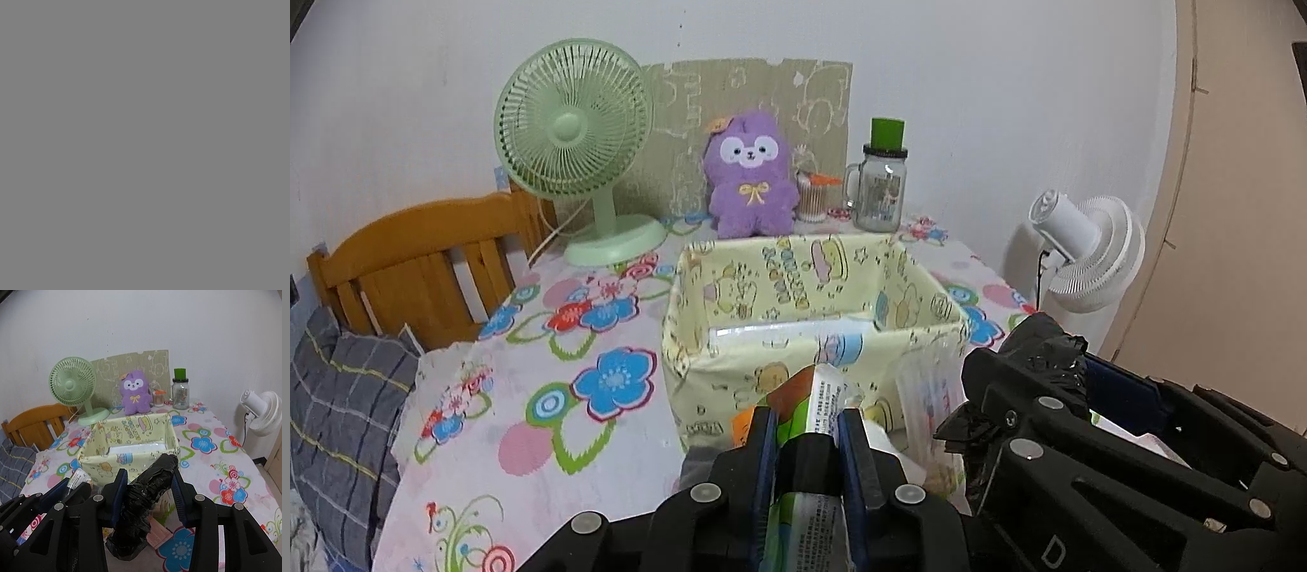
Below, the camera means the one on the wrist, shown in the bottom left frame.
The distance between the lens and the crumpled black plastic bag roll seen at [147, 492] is 9 centimeters.
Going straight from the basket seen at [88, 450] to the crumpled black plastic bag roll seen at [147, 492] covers 22 centimeters.
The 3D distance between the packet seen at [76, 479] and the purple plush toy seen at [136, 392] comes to 51 centimeters.
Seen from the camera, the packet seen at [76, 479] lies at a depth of 12 centimeters.
